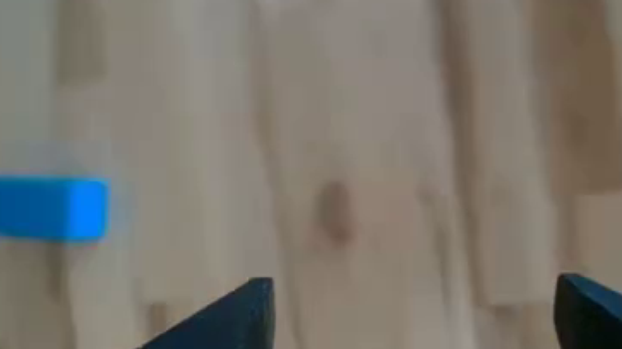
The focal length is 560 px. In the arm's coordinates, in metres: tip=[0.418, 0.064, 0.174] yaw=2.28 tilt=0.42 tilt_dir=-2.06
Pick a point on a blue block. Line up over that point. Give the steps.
Blue block: pixel (17, 207)
Where the gripper would land: (443, 250)
Gap right in the picture ~ -0.215 m
Gap up in the picture ~ 0.021 m
Picture right, in the arm's axes = (cos(yaw), sin(yaw)) = (cos(2.28), sin(2.28)) = (-0.651, 0.759)
Picture up, in the arm's axes = (-sin(yaw), cos(yaw)) = (-0.759, -0.651)
Move = gap right * picture right + gap up * picture up = -0.215 * (-0.651, 0.759) + 0.021 * (-0.759, -0.651) = (0.124, -0.177) m
Goal = tip + move = (0.418, 0.064) + (0.124, -0.177) = (0.542, -0.113) m
Distance to move = sqrt(0.124**2 + (-0.177)**2) = 0.216 m
Lined up before moving (within 0.02 m)? 0.216 >= 0.02, so no
